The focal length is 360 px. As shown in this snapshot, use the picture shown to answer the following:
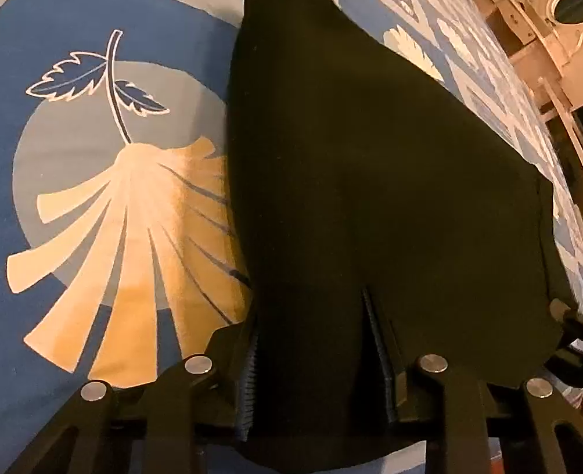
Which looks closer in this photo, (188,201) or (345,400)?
(345,400)

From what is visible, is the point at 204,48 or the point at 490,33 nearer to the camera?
the point at 204,48

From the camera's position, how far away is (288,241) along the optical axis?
0.111 m

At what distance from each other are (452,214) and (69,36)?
212 millimetres

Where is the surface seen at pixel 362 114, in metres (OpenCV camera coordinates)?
(0.034, -0.059, 0.164)

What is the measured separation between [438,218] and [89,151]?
159 mm

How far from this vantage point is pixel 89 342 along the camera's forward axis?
9.6cm

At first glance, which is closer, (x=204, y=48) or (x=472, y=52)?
(x=204, y=48)

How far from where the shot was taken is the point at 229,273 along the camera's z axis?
0.136m

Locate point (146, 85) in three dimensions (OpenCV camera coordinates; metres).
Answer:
(-0.067, -0.067, 0.141)

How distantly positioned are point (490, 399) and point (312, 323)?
0.053 m

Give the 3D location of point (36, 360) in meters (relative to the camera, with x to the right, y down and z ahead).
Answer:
(-0.078, 0.039, 0.083)

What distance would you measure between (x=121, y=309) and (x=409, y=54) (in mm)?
389

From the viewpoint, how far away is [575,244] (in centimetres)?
63.6

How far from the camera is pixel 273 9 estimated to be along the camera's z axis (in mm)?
157

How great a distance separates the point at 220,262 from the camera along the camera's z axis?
0.135 m

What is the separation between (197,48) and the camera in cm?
16.7

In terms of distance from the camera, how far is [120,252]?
0.370 feet

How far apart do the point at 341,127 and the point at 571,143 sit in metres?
2.259

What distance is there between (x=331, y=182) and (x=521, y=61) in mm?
2617

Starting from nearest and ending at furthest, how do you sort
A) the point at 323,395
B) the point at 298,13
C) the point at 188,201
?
the point at 323,395, the point at 188,201, the point at 298,13

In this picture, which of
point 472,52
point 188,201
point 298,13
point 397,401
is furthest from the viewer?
point 472,52

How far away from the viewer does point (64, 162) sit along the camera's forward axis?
0.357 feet
